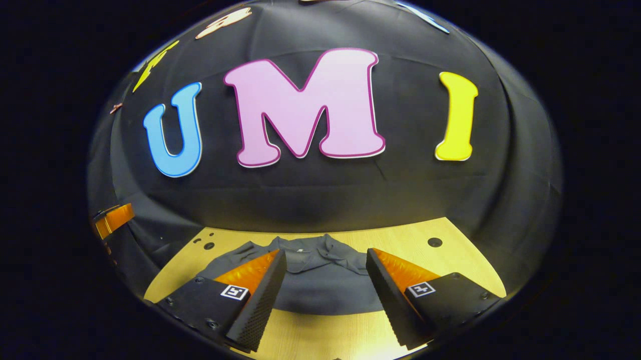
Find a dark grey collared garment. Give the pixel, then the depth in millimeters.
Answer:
(321,285), 325 millimeters

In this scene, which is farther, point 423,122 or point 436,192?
point 436,192

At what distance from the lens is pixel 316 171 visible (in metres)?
0.394

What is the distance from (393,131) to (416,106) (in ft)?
0.308

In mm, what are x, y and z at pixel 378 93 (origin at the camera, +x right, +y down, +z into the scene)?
(119, -218, 274)

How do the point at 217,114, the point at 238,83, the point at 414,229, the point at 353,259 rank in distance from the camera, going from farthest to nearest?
1. the point at 414,229
2. the point at 353,259
3. the point at 217,114
4. the point at 238,83

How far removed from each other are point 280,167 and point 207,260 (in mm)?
481

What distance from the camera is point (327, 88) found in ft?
0.899

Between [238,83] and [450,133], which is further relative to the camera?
[450,133]

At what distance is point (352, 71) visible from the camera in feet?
0.817

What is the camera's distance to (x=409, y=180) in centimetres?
40.5

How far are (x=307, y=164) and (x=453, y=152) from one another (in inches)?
16.41

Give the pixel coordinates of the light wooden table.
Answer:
[450,260]

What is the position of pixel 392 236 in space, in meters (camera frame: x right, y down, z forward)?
(0.244, 0.207, 0.491)

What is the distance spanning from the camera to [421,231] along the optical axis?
1.572ft

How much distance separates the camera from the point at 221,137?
33.2 centimetres

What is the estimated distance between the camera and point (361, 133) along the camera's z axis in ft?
1.086

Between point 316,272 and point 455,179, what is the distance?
21.31 inches

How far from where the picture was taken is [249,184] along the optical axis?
41.9 centimetres
